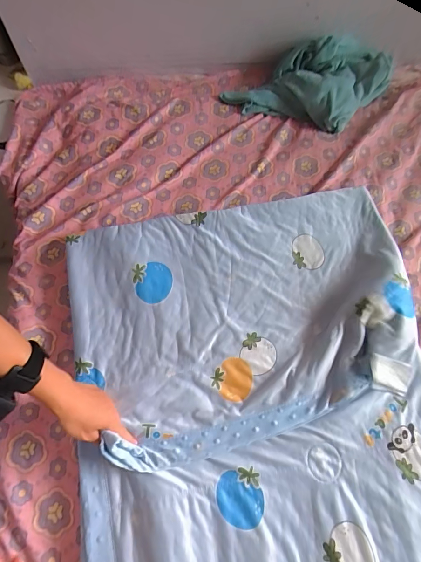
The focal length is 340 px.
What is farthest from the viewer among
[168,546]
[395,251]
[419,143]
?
[419,143]

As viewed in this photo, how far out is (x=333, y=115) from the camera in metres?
0.707

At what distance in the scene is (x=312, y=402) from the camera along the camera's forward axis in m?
0.547

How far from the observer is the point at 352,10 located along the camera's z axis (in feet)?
2.392

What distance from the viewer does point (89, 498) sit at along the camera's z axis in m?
0.491

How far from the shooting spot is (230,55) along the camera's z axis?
2.485 ft

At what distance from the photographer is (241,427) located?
0.532 m

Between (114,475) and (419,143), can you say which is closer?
(114,475)

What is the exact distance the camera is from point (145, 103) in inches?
30.12

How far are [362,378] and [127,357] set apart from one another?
1.273 ft

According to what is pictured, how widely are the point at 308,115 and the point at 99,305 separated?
585mm

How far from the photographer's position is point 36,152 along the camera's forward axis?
0.736m

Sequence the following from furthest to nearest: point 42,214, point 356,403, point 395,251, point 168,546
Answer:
1. point 42,214
2. point 395,251
3. point 356,403
4. point 168,546

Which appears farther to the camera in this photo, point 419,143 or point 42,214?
point 419,143

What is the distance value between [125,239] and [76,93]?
1.410 feet

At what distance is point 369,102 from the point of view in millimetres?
753

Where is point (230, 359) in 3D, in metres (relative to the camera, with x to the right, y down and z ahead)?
(0.033, 0.131, 0.565)

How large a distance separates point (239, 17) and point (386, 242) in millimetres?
490

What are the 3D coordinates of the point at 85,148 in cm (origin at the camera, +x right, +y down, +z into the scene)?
(-26.9, -28.5, 73.2)

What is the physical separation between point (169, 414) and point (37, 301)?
32.9cm

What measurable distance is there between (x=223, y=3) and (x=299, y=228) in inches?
15.74

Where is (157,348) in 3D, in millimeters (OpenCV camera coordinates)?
(-88, 112, 563)

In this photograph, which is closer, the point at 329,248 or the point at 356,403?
the point at 356,403
